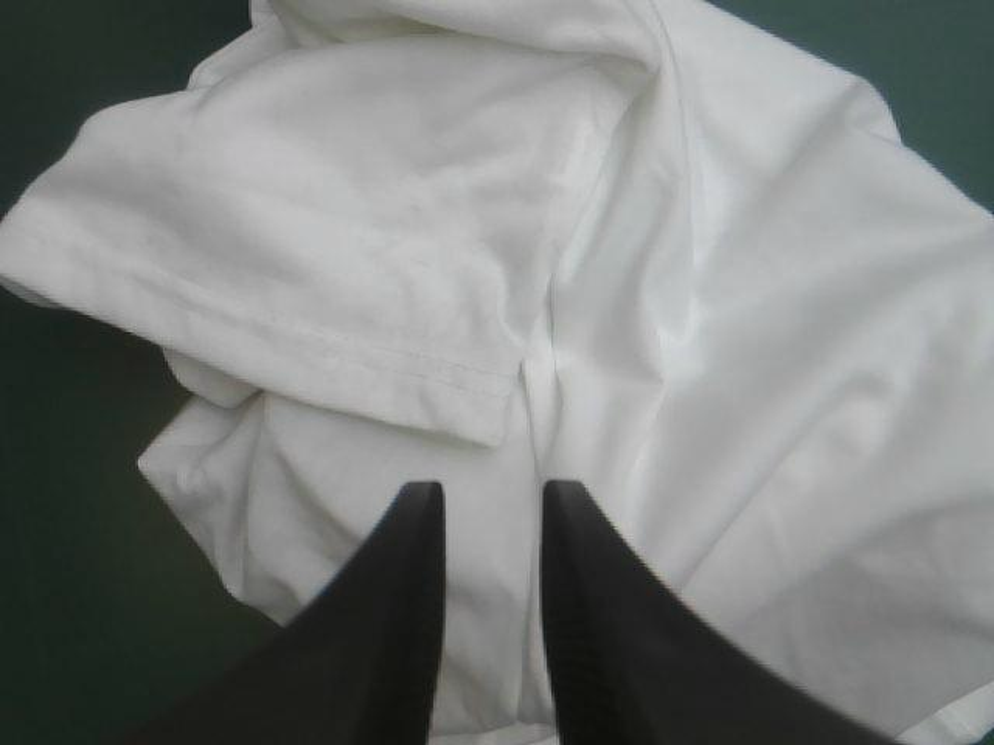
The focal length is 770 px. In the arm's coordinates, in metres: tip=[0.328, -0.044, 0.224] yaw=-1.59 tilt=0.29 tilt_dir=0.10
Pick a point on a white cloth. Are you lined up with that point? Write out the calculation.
White cloth: pixel (491, 249)
Where the gripper would land: (508, 417)
Gap right in the image ≈ -0.004 m
Gap up in the image ≈ 0.050 m
Image right, in the arm's axes = (cos(yaw), sin(yaw)) = (cos(-1.59), sin(-1.59)) = (-0.019, -1.000)
Image up, in the arm's axes = (-sin(yaw), cos(yaw)) = (1.000, -0.019)
Move = gap right × image right + gap up × image up = -0.004 × (-0.019, -1.000) + 0.050 × (1.000, -0.019) = (0.050, 0.003) m
Target = tip + move = (0.328, -0.044) + (0.050, 0.003) = (0.378, -0.041) m
Distance to move = √(0.050² + 0.003²) = 0.050 m
Lined up (within 0.02 m)? 0.050 ≥ 0.02, so no
